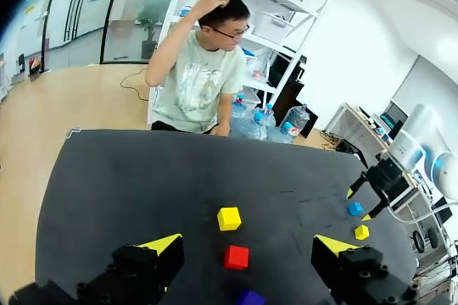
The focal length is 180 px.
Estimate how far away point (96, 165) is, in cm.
25.9
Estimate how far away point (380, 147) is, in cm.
253.8
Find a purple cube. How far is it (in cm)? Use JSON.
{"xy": [251, 302], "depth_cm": 20.2}
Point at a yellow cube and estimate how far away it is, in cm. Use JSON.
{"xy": [228, 217], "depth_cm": 28.5}
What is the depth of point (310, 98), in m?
2.45
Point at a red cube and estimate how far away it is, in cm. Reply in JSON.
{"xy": [236, 257], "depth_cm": 24.5}
